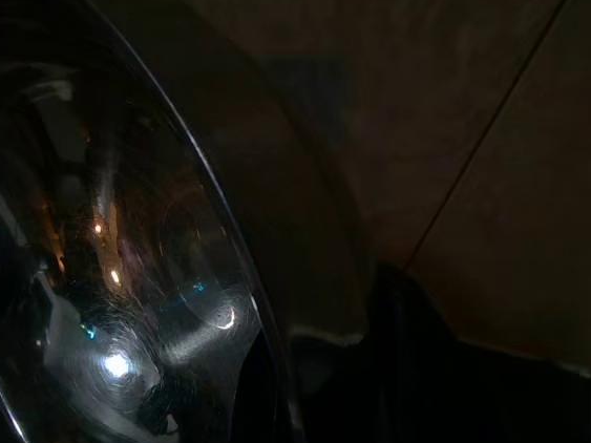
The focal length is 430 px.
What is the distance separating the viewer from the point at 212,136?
59mm

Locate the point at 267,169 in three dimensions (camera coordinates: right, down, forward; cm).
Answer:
(-0.4, -0.8, 6.5)

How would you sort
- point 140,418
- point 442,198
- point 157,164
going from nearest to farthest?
point 157,164 < point 140,418 < point 442,198

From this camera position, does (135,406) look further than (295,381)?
Yes

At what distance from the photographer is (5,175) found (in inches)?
5.89

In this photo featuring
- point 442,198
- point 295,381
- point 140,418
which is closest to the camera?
point 295,381

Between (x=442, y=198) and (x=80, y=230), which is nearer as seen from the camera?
(x=80, y=230)

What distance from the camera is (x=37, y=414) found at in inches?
6.85

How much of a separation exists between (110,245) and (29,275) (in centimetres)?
4.1

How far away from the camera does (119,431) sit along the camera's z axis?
0.560 ft

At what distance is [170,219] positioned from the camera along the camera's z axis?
0.436 ft

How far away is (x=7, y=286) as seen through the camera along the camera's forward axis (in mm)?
167

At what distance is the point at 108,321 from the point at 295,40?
158 mm

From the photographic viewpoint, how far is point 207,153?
5.7 cm

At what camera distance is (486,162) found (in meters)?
0.245

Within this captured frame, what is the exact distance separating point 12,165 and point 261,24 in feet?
0.433

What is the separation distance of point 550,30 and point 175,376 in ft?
0.684

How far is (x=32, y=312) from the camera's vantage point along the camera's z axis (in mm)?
171

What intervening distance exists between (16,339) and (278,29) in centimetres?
18.2

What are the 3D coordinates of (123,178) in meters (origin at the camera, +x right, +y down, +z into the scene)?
(-0.055, -0.014, 0.136)

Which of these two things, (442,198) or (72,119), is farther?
(442,198)

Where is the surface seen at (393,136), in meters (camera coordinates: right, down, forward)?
(0.058, -0.050, 0.248)
